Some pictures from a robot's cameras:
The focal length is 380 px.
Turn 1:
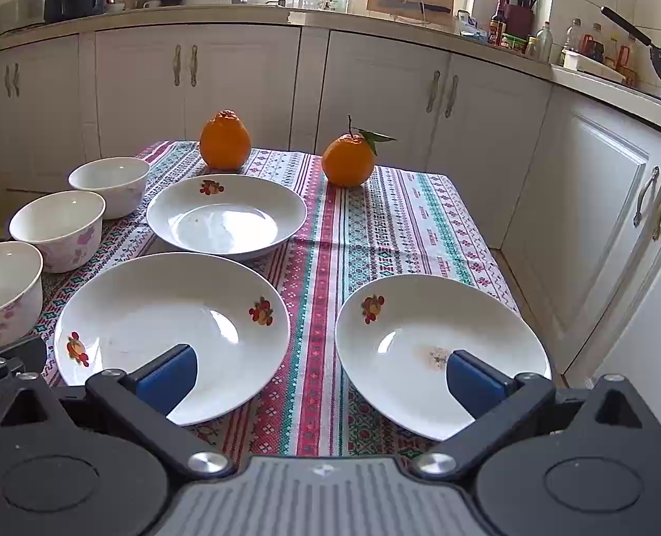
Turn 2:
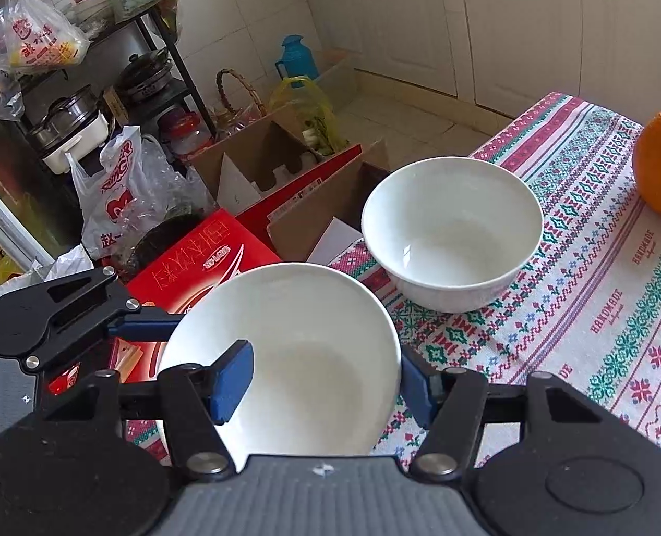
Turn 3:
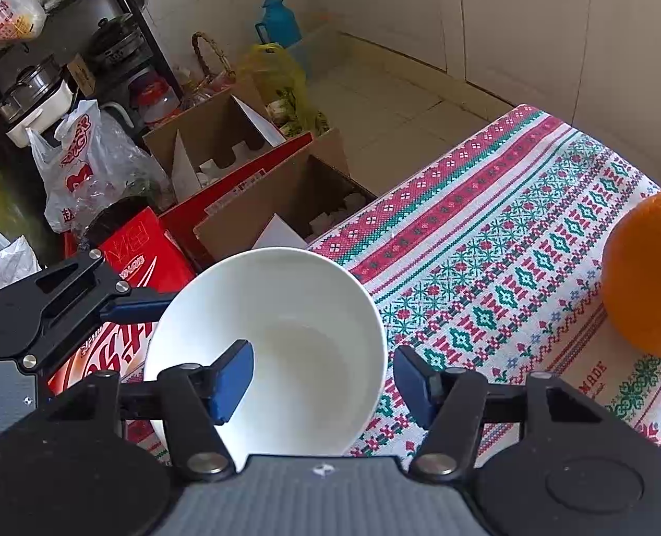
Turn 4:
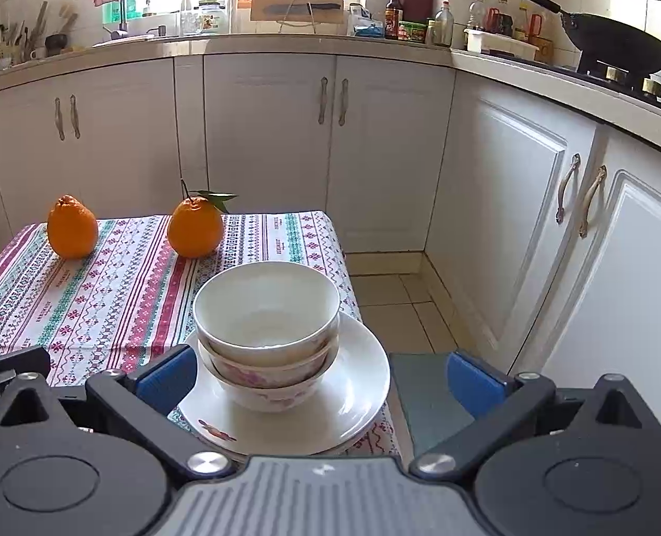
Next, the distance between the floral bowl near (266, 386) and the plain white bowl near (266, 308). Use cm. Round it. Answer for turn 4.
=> 8 cm
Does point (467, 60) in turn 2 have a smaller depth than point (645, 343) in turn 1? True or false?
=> false
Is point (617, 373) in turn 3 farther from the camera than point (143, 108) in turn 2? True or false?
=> false
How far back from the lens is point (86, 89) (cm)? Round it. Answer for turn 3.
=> 95 cm
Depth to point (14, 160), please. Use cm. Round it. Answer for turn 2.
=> 93 cm
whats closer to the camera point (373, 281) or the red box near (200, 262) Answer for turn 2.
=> point (373, 281)
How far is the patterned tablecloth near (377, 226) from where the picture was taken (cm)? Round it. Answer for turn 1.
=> 50 cm
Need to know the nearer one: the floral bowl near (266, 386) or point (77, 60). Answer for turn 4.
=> the floral bowl near (266, 386)
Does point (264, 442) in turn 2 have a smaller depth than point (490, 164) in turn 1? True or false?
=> true
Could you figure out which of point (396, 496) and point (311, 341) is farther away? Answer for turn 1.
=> point (311, 341)
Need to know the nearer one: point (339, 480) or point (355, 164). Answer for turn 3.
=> point (339, 480)
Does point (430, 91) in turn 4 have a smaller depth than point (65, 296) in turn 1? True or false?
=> false
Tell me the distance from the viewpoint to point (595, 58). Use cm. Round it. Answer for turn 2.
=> 70 cm
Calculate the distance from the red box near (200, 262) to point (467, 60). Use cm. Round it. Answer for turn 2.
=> 105 cm
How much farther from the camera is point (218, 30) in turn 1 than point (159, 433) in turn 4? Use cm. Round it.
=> 97 cm
